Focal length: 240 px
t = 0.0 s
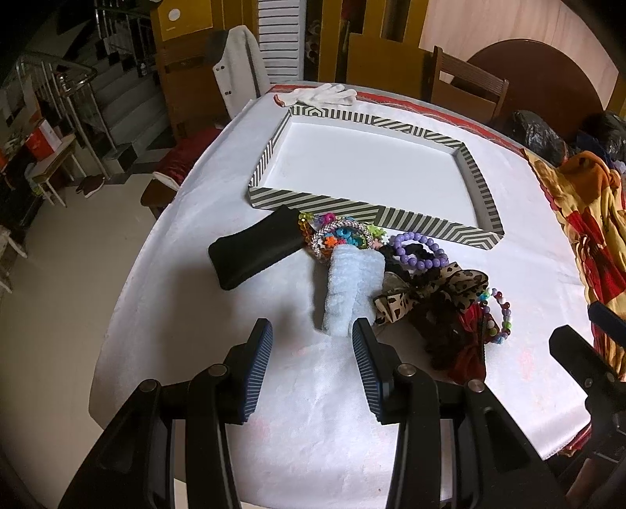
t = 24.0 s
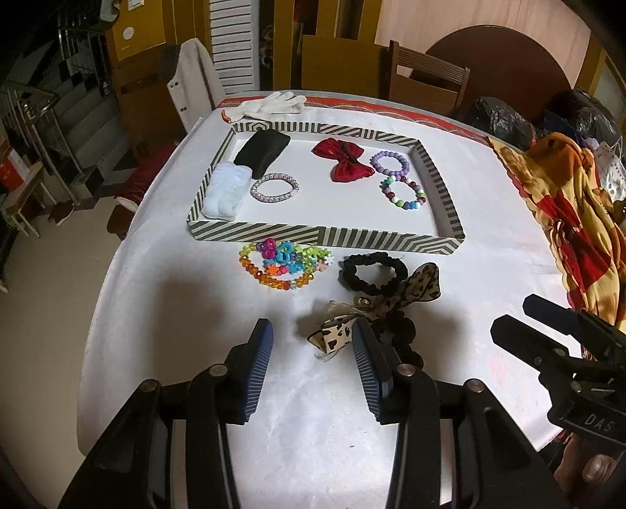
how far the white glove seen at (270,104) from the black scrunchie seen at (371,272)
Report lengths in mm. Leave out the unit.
441
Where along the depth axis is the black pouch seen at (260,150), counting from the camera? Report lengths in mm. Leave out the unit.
315
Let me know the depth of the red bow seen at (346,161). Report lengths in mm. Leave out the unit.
340
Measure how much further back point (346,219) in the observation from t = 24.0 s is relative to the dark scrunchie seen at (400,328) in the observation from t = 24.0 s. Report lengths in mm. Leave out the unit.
87
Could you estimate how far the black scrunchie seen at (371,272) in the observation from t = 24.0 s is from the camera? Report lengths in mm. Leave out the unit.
262
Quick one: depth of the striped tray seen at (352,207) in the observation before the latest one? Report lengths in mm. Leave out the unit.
255
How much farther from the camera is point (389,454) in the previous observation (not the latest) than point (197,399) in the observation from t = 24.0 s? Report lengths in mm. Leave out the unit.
98
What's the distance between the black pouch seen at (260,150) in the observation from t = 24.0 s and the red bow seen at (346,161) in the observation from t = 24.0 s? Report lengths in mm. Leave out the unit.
129
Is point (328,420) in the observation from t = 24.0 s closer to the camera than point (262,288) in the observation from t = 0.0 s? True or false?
true
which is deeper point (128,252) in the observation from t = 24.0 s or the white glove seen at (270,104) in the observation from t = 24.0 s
white glove seen at (270,104) in the observation from t = 24.0 s
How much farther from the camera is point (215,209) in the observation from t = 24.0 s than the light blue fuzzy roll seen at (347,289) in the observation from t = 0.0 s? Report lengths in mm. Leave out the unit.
62
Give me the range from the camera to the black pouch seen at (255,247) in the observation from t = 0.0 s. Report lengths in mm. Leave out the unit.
228
